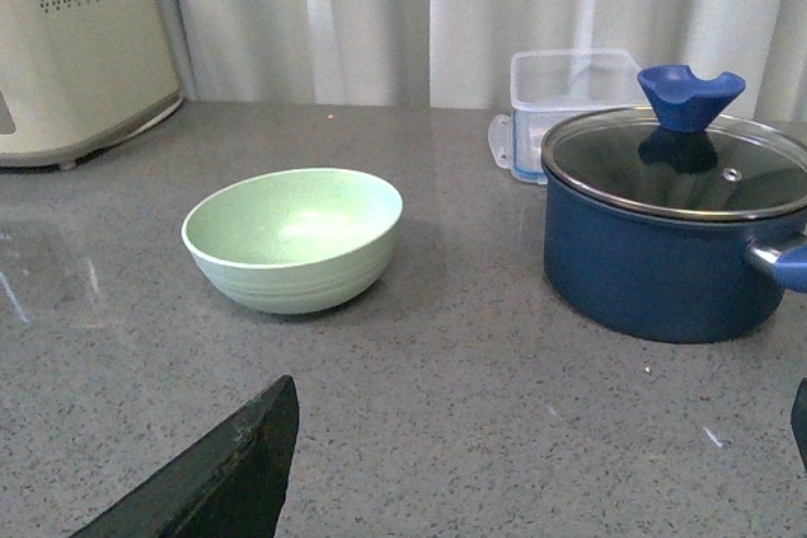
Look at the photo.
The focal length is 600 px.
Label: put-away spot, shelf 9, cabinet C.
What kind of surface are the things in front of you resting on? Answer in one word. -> Countertop
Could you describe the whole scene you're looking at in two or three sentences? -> A pale green bowl sits on a grey speckled surface, with a dark blue pot with a glass lid and a blue knob to its right. Behind the pot is a clear plastic container, and part of a cream-coloured appliance shows at the upper left. A light-coloured curtain hangs in the background, and dark gripper fingers show at the lower edges.
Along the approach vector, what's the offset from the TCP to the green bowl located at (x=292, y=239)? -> Around 30.3 centimeters.
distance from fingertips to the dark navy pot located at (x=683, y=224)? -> Around 23.0 centimeters.
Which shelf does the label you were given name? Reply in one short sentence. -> The label names shelf 9.
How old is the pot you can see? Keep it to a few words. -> Can't tell from the photo.
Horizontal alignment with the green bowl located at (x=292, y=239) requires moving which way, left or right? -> Left.
